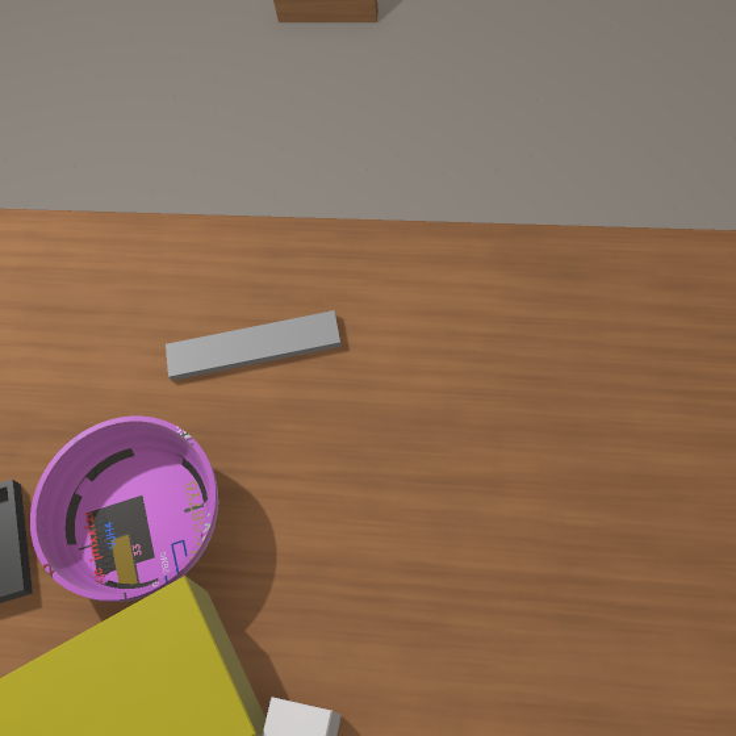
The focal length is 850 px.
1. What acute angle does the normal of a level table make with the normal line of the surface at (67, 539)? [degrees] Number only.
54
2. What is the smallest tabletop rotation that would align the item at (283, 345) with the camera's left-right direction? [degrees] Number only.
10
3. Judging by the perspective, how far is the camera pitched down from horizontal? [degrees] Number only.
65
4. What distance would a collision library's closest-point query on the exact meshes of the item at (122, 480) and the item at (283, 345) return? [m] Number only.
0.045
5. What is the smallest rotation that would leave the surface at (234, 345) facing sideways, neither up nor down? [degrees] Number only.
90
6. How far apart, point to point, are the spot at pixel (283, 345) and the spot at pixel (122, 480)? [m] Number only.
0.133
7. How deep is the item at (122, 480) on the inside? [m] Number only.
0.029
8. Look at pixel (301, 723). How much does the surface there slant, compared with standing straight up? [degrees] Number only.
90
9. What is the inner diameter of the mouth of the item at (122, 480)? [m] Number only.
0.102
